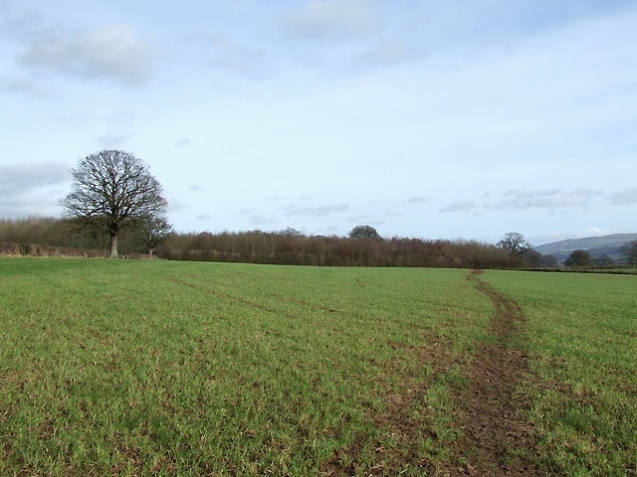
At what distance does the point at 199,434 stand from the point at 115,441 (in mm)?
1064

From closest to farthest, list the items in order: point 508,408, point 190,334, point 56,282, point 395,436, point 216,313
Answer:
point 395,436
point 508,408
point 190,334
point 216,313
point 56,282

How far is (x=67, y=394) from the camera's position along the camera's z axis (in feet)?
23.7

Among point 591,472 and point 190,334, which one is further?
point 190,334

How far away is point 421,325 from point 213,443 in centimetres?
1072

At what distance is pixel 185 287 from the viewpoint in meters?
23.3

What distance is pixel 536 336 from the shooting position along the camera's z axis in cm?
1397

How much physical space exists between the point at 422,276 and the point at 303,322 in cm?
3080

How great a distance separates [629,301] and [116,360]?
2703cm

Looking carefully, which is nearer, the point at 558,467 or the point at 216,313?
the point at 558,467

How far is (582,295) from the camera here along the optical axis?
90.7 ft

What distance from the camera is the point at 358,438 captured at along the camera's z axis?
6.10 m

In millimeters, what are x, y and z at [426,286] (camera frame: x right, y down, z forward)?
(7616, 3404, 30266)

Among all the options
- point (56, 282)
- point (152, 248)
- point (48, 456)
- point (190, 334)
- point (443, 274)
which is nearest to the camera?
point (48, 456)

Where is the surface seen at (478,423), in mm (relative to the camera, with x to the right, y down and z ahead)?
(2520, 2928, 6770)

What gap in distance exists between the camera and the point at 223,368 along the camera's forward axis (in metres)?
9.08

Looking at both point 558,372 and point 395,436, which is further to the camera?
point 558,372

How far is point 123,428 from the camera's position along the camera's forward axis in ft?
19.8

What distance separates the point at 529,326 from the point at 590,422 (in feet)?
32.0

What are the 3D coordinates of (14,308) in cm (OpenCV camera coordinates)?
(-1030, 238, 1453)

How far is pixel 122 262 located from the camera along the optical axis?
41.1 metres

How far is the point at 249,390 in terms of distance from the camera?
7832mm

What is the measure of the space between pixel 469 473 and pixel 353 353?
18.5 ft
